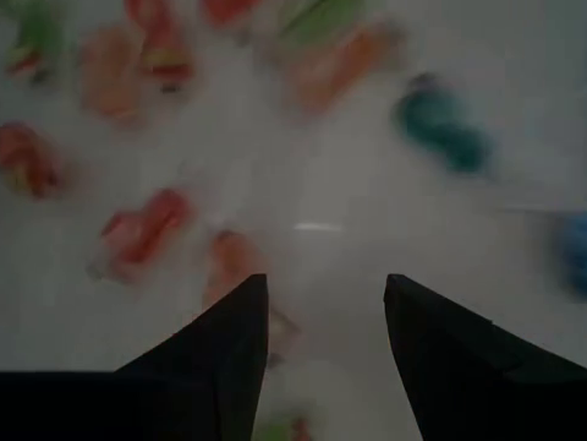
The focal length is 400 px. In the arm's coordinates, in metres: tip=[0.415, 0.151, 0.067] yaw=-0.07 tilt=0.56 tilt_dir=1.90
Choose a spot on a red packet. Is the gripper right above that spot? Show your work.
Red packet: at (18, 154)
Going straight down, the gripper lands at: (354, 288)
Gap right in the image ≈ -0.174 m
Gap up in the image ≈ 0.069 m
Image right, in the arm's axes = (cos(yaw), sin(yaw)) = (cos(-0.07), sin(-0.07)) = (0.998, -0.070)
Image up, in the arm's axes = (-sin(yaw), cos(yaw)) = (0.070, 0.998)
Move = gap right × image right + gap up × image up = -0.174 × (0.998, -0.070) + 0.069 × (0.070, 0.998) = (-0.169, 0.081) m
Target = tip + move = (0.415, 0.151) + (-0.169, 0.081) = (0.246, 0.232) m
Length of the move = √((-0.169)² + 0.081²) = 0.187 m
Lined up (within 0.02 m)? 0.187 ≥ 0.02, so no
